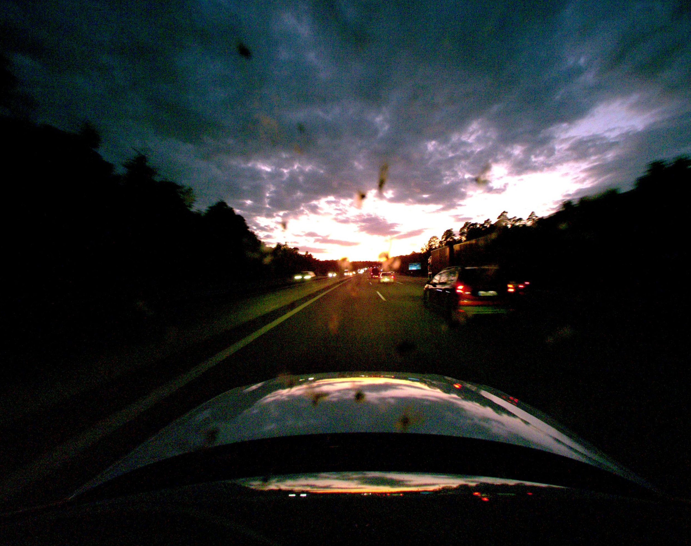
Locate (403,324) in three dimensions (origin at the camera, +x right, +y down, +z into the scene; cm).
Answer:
(168, 147, 776)

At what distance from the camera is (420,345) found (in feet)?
18.1

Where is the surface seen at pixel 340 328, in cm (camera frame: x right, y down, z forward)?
(-13, 149, 730)

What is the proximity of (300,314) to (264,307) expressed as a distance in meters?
1.47

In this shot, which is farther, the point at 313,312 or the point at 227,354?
the point at 313,312

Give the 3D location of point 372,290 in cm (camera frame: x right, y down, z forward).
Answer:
(230, 143, 2265)

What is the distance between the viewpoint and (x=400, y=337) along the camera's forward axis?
20.4 feet

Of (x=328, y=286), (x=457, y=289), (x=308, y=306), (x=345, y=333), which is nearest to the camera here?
(x=345, y=333)

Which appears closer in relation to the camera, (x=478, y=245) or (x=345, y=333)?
(x=345, y=333)

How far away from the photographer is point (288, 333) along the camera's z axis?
22.8 feet

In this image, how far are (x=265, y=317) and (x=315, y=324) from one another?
2246 millimetres

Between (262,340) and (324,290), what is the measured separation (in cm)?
1642

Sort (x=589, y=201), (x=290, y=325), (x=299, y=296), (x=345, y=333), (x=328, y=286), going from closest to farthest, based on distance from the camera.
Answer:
(x=345, y=333) → (x=290, y=325) → (x=299, y=296) → (x=328, y=286) → (x=589, y=201)

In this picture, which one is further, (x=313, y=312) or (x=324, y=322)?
(x=313, y=312)

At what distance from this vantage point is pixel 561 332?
6294 mm

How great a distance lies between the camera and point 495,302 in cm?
613

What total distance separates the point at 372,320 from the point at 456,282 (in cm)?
278

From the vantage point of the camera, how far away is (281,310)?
11141 mm

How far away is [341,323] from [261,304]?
3.73 m

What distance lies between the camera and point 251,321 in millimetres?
8700

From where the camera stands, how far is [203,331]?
20.9 feet

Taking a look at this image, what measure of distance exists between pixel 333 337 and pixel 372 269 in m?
58.7

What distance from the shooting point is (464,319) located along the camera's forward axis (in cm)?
659
